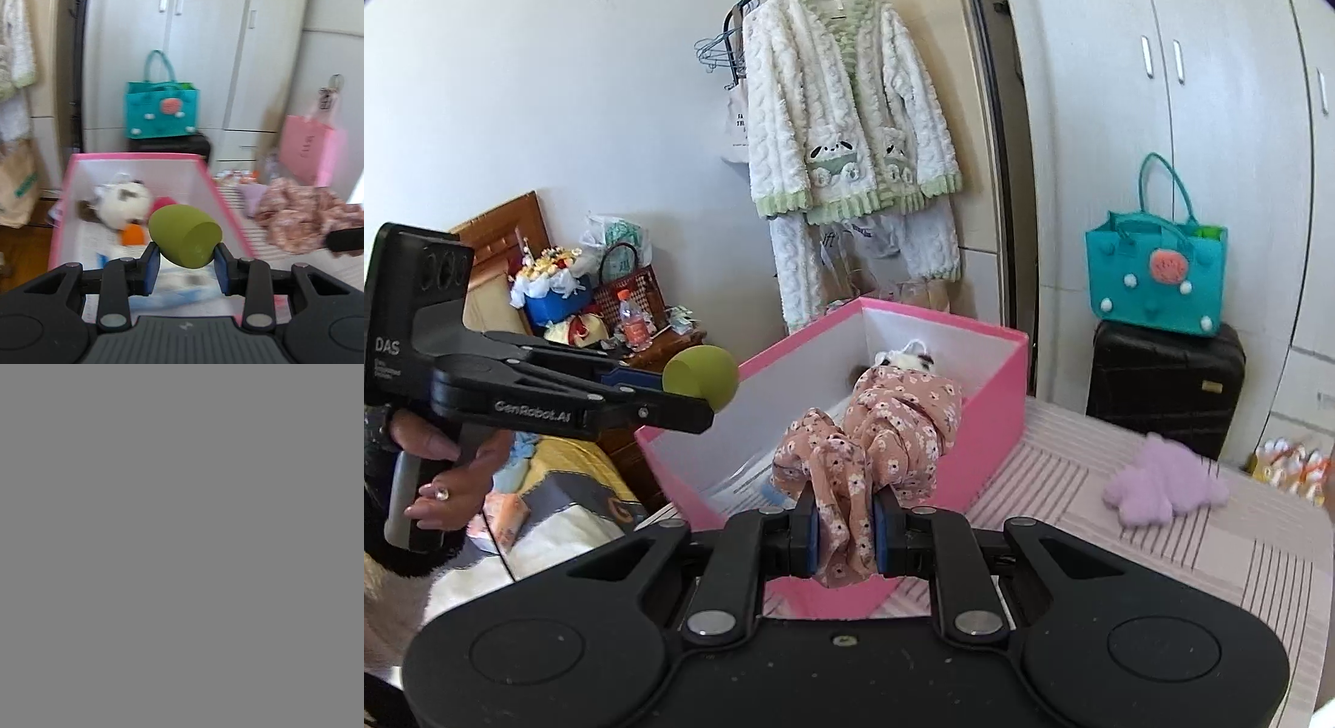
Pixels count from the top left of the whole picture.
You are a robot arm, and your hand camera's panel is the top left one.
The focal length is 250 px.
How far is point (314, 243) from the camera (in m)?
0.175
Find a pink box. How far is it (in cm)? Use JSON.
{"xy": [200, 188], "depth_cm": 39.8}
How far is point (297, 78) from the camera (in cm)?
117.6
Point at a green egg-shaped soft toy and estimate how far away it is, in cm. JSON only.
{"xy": [185, 238], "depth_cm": 13.4}
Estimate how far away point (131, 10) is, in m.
0.825
